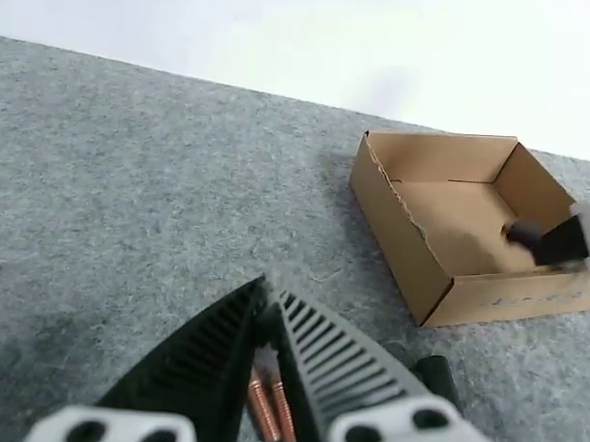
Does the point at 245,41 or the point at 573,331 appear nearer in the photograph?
the point at 573,331

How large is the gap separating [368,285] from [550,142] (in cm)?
32.7

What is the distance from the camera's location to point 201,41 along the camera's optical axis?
1.400 ft

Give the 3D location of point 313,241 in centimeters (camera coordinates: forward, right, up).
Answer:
(31.7, 1.3, -1.5)

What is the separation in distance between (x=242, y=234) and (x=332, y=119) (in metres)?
0.193

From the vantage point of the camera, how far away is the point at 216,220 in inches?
12.38

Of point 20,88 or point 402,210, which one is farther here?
point 20,88

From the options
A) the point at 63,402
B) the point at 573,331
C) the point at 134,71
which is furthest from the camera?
the point at 134,71

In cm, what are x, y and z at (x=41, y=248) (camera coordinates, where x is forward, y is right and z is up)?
(27.1, -15.7, -1.7)

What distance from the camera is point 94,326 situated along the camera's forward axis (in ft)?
0.791

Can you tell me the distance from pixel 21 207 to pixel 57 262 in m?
0.056

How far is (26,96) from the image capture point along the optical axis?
0.379 metres

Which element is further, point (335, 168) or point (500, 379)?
point (335, 168)

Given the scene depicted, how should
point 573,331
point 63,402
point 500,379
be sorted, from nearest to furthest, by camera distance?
point 63,402 → point 500,379 → point 573,331

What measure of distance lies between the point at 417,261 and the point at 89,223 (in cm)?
21.7

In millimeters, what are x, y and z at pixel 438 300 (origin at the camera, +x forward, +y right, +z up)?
(257, 85, -47)

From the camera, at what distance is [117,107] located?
0.391 metres

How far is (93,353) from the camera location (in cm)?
23.0

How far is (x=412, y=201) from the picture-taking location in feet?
1.216

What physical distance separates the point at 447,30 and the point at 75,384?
16.08 inches

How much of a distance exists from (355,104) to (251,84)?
0.112m

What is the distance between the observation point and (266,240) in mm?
310

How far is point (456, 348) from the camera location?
273 mm
